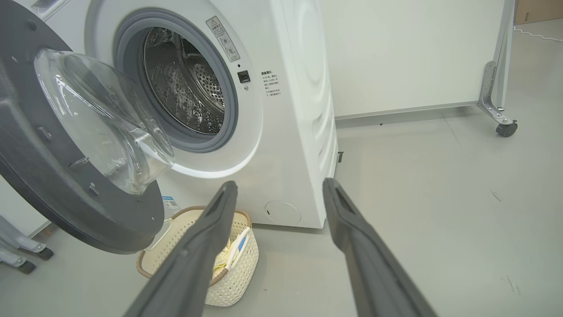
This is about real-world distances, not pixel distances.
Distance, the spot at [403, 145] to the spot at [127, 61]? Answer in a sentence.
The Euclidean distance from the spot at [403, 145] to the spot at [127, 61] measures 97.3 centimeters.
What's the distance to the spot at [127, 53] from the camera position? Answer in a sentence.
The range from the camera to the spot at [127, 53] is 50.9 centimeters.
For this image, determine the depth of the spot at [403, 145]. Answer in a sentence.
The spot at [403, 145] lies at roughly 89.5 centimeters from the camera.
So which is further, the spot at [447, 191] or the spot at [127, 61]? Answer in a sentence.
When the spot at [447, 191] and the spot at [127, 61] are compared by camera distance, the farther is the spot at [447, 191].
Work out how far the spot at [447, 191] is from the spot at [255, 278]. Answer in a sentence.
A straight line from the spot at [447, 191] to the spot at [255, 278] would be 61.4 centimeters long.
